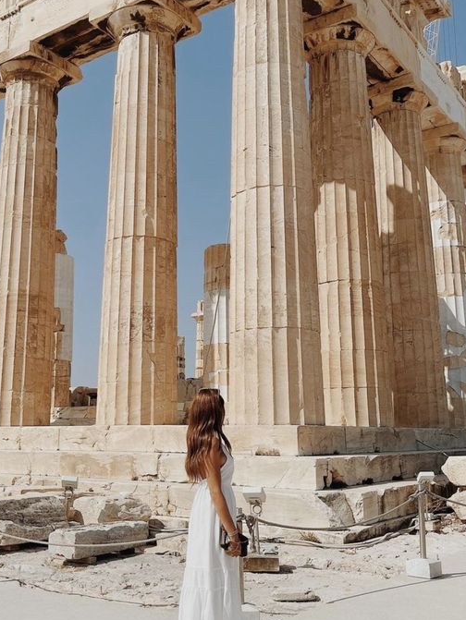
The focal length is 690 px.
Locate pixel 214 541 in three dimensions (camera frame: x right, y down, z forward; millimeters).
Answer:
(-118, 1439, 4251)

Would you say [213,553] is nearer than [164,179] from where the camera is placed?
Yes

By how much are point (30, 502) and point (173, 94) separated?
992 cm

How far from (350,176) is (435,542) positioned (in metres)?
8.76

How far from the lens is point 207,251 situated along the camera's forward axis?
943 inches

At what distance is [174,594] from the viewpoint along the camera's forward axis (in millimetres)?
6618

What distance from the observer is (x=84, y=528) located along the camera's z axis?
28.0ft

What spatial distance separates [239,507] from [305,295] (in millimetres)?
4003

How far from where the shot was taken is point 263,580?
23.6 ft

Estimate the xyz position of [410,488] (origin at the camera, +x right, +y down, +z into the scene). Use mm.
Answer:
(2756, 2767, 10746)

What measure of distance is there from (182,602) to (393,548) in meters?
5.40

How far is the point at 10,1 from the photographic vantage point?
18.6 m

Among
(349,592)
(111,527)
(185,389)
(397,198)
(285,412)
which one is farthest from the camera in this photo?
(185,389)

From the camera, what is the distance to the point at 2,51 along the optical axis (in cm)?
1829

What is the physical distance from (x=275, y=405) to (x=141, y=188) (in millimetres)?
5997

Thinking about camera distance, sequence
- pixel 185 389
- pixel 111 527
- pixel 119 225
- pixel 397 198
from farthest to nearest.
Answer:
pixel 185 389
pixel 397 198
pixel 119 225
pixel 111 527

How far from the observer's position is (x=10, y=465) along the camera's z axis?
14.2 meters

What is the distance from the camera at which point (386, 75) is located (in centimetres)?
1899

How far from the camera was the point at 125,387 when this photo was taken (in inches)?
540

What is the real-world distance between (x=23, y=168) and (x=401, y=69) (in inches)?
411

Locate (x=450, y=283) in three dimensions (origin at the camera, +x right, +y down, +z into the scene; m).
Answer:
(6.79, -0.84, 21.75)

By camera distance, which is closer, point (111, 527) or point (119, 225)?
point (111, 527)

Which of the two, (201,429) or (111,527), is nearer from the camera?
(201,429)
